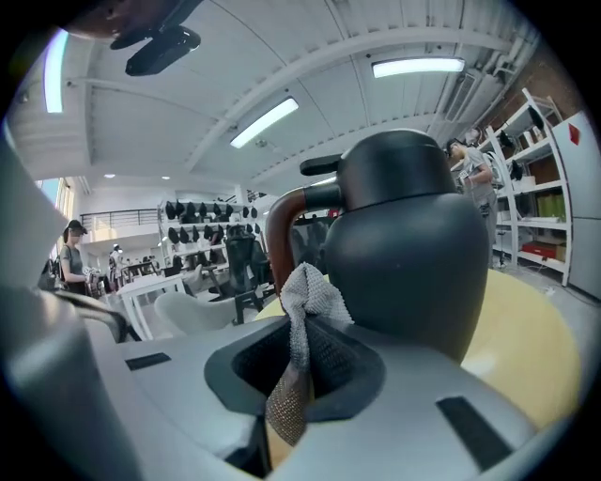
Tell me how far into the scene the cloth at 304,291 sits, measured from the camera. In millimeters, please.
101 millimeters.

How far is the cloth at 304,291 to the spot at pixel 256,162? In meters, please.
3.893 meters.

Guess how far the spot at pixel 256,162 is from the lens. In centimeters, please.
320.3 centimeters.

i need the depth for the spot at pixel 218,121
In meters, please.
1.621 meters.

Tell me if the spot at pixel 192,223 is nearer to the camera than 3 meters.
Yes.

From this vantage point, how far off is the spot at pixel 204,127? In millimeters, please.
1649 millimeters.

